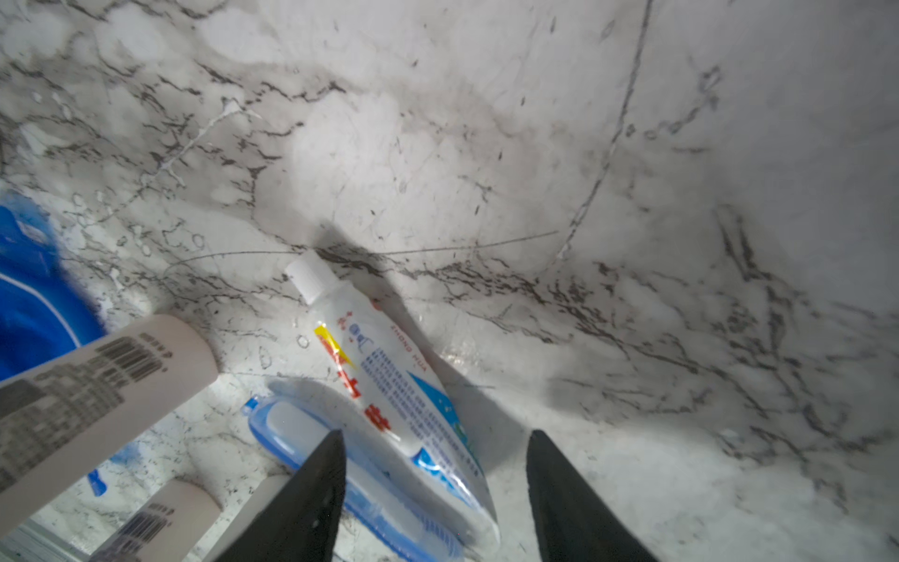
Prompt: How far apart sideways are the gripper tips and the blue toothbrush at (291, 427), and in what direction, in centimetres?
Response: Left by 5.9 cm.

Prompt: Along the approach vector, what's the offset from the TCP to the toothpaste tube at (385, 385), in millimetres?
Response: 11 mm.

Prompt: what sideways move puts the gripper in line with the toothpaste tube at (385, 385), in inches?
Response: Left by 0.7 in.

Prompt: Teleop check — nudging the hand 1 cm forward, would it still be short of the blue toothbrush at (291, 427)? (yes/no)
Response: Yes.

